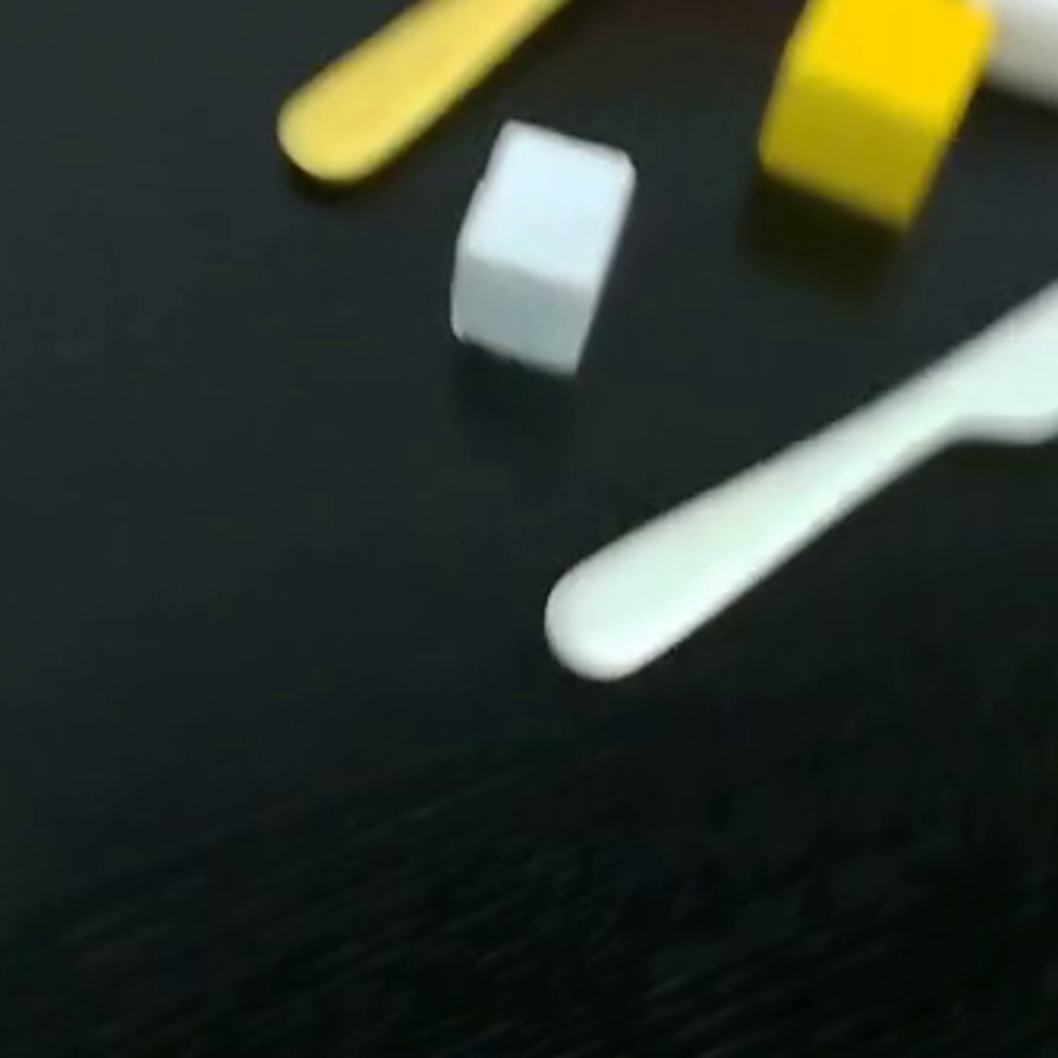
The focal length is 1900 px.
the white charger block seen at (536, 250) width estimate: 29 millimeters
the white charger block seen at (536, 250) span: 44 millimeters
